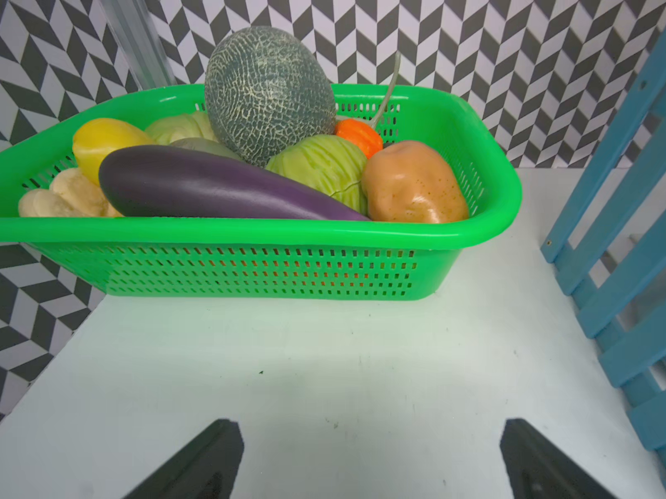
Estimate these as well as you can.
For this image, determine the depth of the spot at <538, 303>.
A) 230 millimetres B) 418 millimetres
A)
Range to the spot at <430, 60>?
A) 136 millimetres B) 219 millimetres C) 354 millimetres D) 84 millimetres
C)
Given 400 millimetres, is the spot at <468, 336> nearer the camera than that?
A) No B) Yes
B)
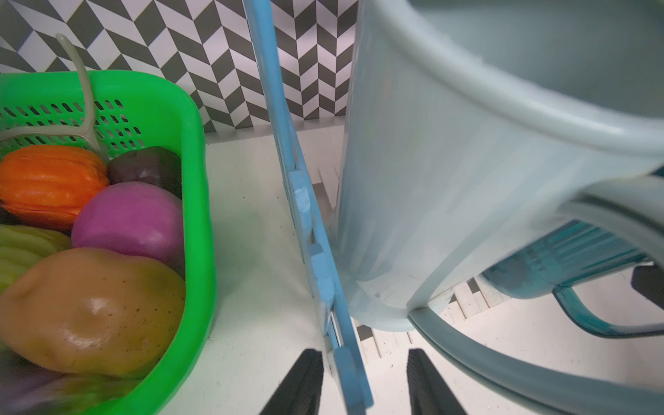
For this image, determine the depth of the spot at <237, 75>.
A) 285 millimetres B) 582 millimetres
A)
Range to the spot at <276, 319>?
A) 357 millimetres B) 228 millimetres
B)
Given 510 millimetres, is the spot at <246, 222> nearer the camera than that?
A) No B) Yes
B)
